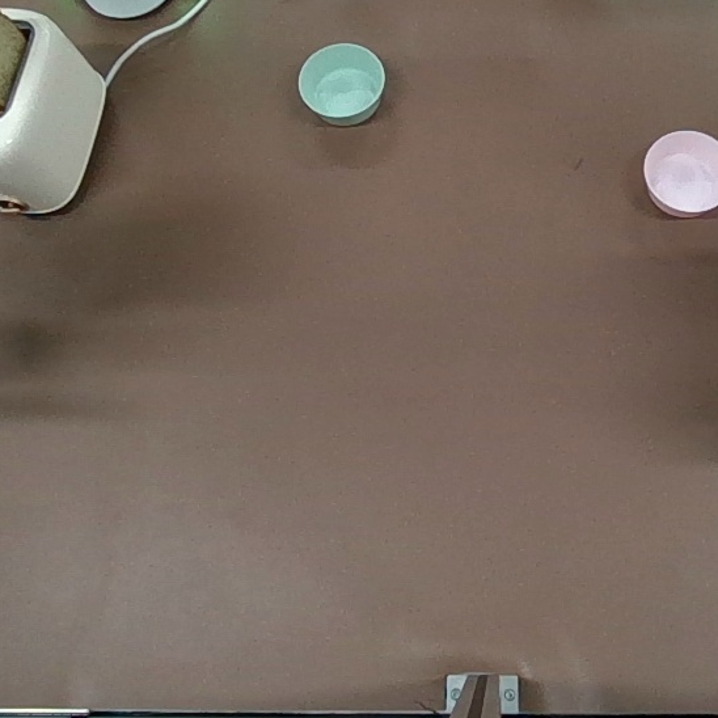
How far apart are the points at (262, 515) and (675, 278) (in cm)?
60.1
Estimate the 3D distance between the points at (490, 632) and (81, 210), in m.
0.78
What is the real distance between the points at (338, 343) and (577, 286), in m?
0.32
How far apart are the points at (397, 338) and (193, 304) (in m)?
0.28
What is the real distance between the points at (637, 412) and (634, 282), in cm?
17.3
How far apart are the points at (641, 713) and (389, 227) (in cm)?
66.6
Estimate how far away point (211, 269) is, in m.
1.16
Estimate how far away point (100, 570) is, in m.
1.02
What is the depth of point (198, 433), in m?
1.08
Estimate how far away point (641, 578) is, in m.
1.01
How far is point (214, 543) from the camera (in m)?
1.03
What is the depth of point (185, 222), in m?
1.19
